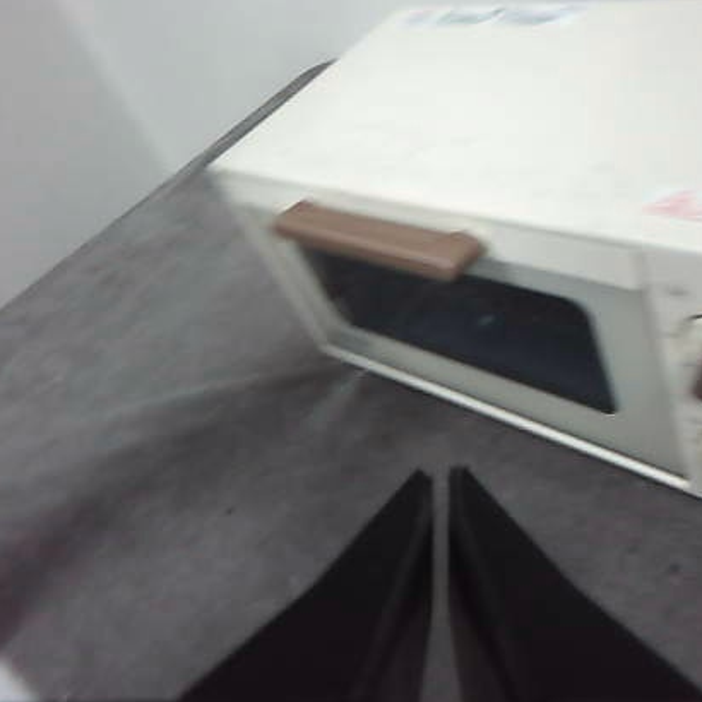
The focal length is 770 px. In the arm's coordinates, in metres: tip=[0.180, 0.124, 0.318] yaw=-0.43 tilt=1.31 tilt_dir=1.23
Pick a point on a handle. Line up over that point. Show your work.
Handle: at (428, 252)
Spot straight below the gripper: below the picture
Error right in the picture ≈ -0.038 m
Error up in the picture ≈ 0.232 m
Picture right, in the arm's axes = (cos(yaw), sin(yaw)) = (cos(-0.43), sin(-0.43)) = (0.909, -0.417)
Picture up, in the arm's axes = (-sin(yaw), cos(yaw)) = (0.417, 0.909)
Move = error right × picture right + error up × picture up = -0.038 × (0.909, -0.417) + 0.232 × (0.417, 0.909) = (0.062, 0.227) m
Target = tip + move = (0.180, 0.124) + (0.062, 0.227) = (0.242, 0.351) m
Distance to move = √(0.062² + 0.227²) = 0.235 m
Lined up to begin with (within 0.02 m)? 0.235 ≥ 0.02, so no
